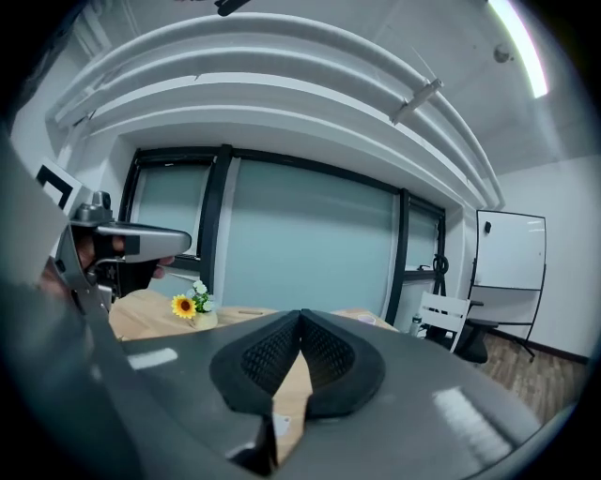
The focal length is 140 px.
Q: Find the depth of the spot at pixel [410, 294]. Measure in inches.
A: 53.7in.
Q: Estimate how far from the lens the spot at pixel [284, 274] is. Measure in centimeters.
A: 106.5cm.
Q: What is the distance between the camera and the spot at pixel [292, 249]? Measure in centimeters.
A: 107.8cm.
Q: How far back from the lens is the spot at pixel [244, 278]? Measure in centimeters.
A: 100.5cm.
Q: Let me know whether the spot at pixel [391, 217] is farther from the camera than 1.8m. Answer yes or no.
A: No.
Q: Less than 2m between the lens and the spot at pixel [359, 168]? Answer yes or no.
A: Yes.
